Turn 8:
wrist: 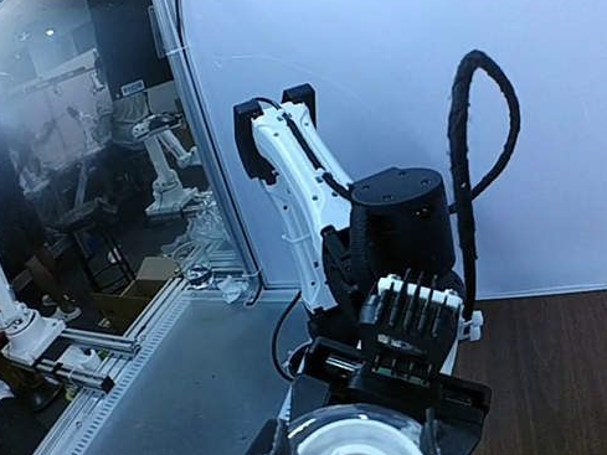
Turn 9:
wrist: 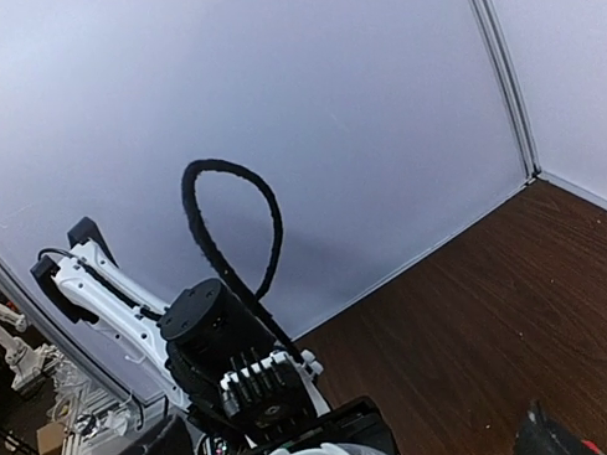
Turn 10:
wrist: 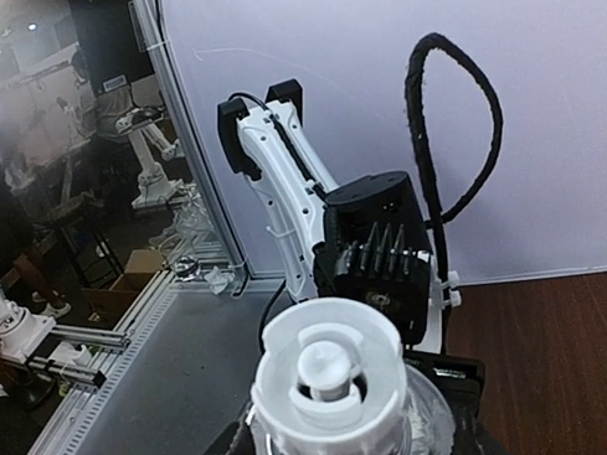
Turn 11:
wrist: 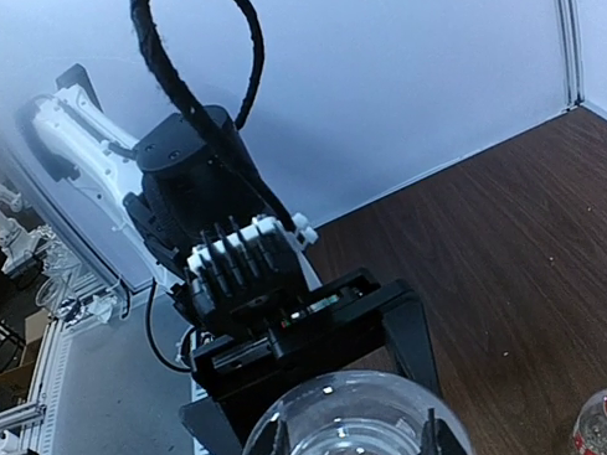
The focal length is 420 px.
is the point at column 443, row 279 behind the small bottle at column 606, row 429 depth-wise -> Yep
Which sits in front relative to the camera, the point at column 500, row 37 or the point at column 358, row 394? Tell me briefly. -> Closer: the point at column 358, row 394
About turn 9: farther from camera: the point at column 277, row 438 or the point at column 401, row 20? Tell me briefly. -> Probably the point at column 401, row 20.
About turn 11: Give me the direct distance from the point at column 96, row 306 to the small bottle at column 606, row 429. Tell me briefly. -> Close to 87.5 centimetres.
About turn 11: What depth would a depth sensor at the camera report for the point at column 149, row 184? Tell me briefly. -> Roughly 22.1 centimetres from the viewpoint.
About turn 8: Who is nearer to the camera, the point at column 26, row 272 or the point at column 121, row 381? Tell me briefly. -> the point at column 121, row 381
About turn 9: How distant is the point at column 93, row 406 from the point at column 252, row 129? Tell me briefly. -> Straight line: 77.3 centimetres.
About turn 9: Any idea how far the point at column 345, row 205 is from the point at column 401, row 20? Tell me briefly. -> Straight line: 34.8 centimetres.
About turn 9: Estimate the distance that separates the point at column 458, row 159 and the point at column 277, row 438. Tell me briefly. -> Straight line: 71.2 centimetres.
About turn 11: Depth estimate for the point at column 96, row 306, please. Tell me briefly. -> 80.7 centimetres.
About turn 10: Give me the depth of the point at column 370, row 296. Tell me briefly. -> Estimated at 16.0 centimetres.
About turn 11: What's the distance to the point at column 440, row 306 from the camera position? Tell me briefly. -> I'd estimate 51.7 centimetres.
